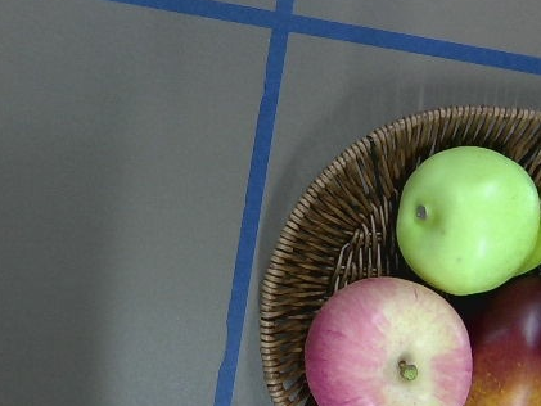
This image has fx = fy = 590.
> please estimate depth for point (98, 379)
Use centimetres. Tell me briefly.
34.0 centimetres from the camera.
> From where this photo was taken, how far away is the mango at (509, 387)? Use centimetres. Answer in a sentence.
It's 30.4 centimetres away.
> please estimate depth for the green pear at (469, 221)
Use centimetres. Answer in a sentence.
It's 29.4 centimetres away.
> From the camera, how far is point (306, 303)? Use centimetres. Tell me briefly.
Roughly 33.6 centimetres from the viewpoint.
> Is point (324, 135) out past 50 centimetres from the camera?
no
> Is the camera more than 70 centimetres away from point (514, 135)?
no
